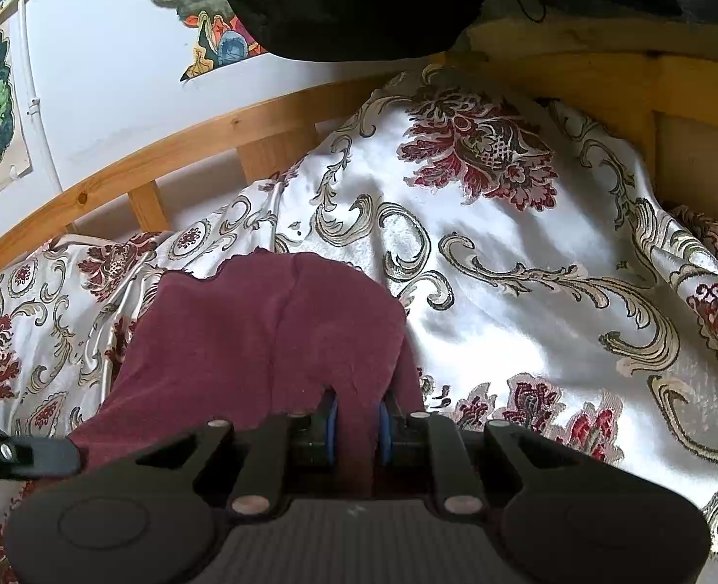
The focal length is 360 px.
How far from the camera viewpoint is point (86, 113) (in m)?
0.444

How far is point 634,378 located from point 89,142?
756 millimetres

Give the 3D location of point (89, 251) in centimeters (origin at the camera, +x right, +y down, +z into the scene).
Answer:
(-43.8, -7.3, 46.7)

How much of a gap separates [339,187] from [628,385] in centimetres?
30.7

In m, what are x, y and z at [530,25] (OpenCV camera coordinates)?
(0.190, -0.301, 0.288)

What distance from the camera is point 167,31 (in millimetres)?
420

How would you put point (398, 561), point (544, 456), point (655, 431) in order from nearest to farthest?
point (398, 561) < point (544, 456) < point (655, 431)

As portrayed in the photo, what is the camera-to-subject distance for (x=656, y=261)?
150mm

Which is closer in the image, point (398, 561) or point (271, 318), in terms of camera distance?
point (398, 561)

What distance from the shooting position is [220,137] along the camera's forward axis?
18.33 inches

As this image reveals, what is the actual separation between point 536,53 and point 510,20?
0.056 meters

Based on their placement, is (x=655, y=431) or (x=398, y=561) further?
(x=655, y=431)

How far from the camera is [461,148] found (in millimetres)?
298

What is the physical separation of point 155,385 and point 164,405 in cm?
1.5

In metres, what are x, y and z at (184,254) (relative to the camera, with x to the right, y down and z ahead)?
(-0.220, -0.049, 0.417)

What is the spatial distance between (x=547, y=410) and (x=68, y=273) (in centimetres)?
61.9

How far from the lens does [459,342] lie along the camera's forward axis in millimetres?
193

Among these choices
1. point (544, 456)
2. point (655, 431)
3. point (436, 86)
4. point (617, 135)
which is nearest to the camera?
point (544, 456)

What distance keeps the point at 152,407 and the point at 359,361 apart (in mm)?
100

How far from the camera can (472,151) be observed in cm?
29.5

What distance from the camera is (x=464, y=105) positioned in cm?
32.1

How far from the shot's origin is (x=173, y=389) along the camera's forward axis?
15.3cm

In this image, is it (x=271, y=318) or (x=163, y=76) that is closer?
(x=271, y=318)
